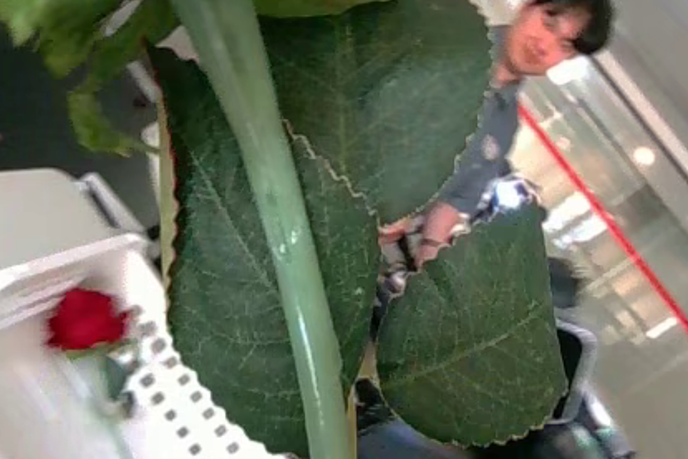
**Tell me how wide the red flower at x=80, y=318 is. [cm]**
8.1 cm.

